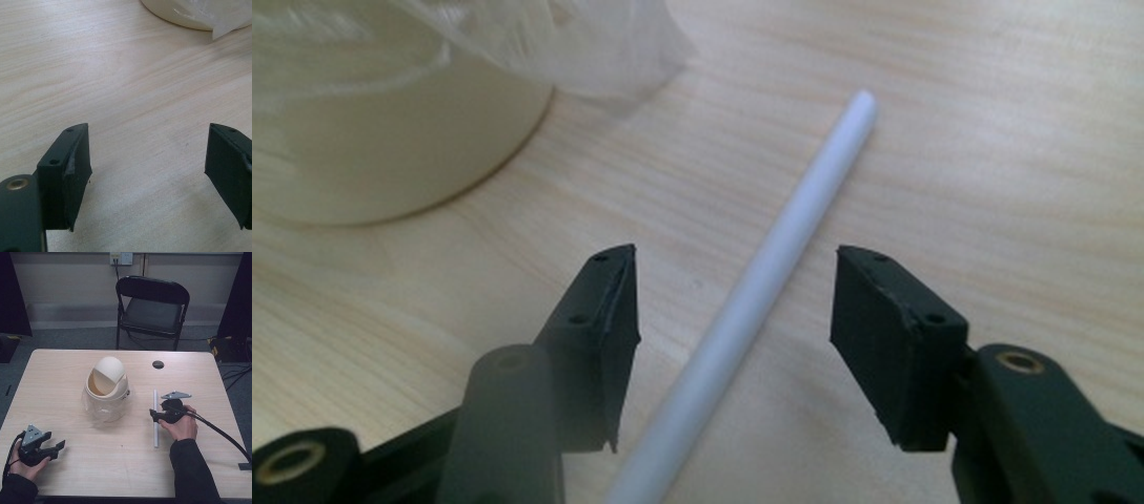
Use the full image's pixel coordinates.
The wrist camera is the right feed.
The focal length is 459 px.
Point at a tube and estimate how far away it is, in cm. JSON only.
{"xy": [778, 247], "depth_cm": 14.3}
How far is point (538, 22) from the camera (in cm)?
15.0
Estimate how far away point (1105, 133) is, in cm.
16.8
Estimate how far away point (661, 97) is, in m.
0.19
